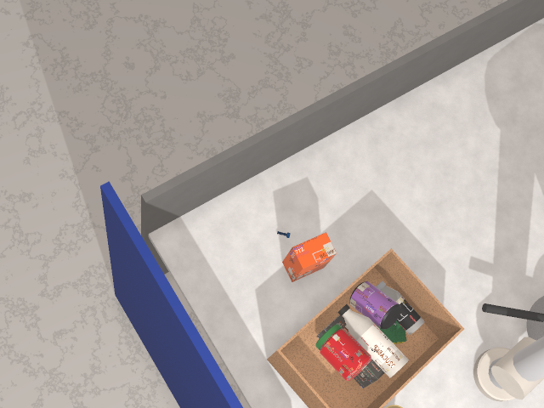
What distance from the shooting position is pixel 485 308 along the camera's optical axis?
2166 millimetres

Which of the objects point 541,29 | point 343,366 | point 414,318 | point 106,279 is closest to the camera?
point 343,366

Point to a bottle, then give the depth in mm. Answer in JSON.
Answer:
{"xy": [374, 342], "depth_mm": 2077}

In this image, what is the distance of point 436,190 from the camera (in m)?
2.394

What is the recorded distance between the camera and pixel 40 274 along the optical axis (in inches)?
110.33

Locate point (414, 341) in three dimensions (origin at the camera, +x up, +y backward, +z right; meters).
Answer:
(-0.353, -2.259, 0.366)

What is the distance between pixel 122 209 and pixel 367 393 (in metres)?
0.846

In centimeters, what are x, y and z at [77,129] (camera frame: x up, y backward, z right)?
(25.1, -296.1, -65.4)

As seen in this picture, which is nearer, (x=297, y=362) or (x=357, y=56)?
(x=297, y=362)

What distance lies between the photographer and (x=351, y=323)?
6.889 ft

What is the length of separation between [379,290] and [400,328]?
130 mm

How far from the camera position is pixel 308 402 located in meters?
2.136

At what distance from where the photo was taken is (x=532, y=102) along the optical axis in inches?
99.08

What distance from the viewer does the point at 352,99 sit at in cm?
218.0

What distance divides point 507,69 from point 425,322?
2.615 ft

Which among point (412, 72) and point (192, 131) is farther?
point (192, 131)

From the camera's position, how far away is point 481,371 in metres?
2.228

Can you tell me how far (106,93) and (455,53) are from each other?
1243 mm
